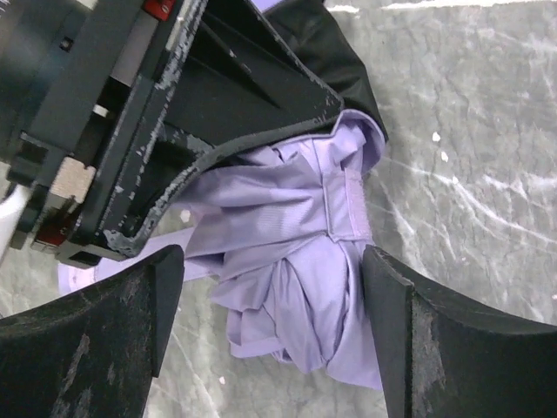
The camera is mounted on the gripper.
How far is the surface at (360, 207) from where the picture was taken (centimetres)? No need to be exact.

Approx. 16 centimetres

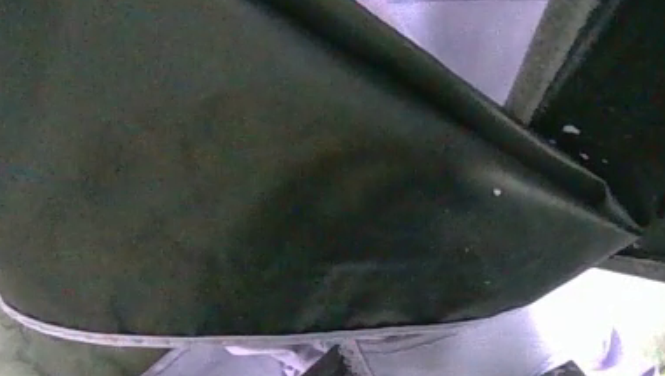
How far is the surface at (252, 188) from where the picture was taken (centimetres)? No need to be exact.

Approx. 11 centimetres

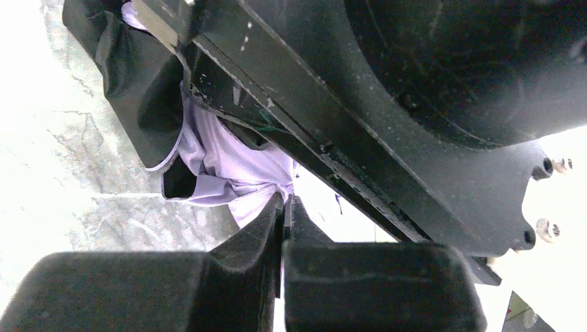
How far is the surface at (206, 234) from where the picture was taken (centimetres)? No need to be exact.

Approx. 18 centimetres

